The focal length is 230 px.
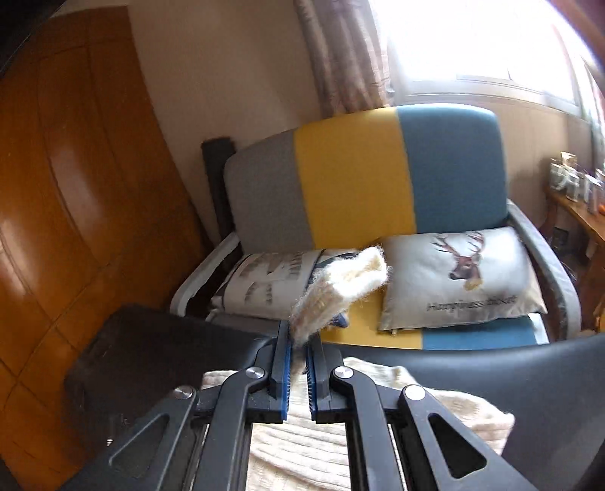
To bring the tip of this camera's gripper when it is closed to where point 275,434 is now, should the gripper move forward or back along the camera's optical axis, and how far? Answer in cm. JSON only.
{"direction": "forward", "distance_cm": 14.4}

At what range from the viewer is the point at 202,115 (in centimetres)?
101.3

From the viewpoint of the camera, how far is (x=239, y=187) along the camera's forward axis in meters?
0.957

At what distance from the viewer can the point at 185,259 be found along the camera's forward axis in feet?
4.592

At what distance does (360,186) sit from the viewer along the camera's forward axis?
0.740 m

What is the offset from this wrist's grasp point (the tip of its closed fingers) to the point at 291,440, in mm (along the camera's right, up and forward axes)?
(-10, -215, 131)

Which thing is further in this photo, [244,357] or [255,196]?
[255,196]

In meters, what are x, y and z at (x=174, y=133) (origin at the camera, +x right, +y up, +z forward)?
(-0.769, 0.807, 1.138)

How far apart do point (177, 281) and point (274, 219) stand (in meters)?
0.834

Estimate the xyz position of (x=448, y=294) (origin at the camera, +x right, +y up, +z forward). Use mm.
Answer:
(400, -83, 522)

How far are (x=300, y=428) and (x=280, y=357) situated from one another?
268 mm

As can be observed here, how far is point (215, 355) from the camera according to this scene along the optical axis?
47.6cm

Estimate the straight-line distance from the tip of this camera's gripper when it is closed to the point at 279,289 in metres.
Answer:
0.614

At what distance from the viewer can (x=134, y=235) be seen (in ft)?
3.495

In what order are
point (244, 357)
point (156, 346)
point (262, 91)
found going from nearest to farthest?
point (244, 357) < point (156, 346) < point (262, 91)

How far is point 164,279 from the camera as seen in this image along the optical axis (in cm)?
124.7

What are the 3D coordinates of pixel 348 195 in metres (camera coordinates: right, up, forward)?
(0.174, 0.236, 0.772)

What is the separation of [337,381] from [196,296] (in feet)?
2.895

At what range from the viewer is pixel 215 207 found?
3.629 ft

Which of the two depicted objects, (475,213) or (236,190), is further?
(236,190)

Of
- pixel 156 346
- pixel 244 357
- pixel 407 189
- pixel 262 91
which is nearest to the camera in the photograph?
pixel 244 357

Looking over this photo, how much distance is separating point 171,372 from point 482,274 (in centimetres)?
84.3

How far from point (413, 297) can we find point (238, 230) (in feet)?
2.603

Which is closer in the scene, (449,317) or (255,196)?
(449,317)

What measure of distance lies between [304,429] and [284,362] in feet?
0.875

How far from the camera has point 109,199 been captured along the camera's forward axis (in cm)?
90.4

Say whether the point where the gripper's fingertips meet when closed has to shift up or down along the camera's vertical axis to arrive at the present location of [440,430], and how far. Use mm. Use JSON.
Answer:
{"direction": "down", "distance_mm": 19}
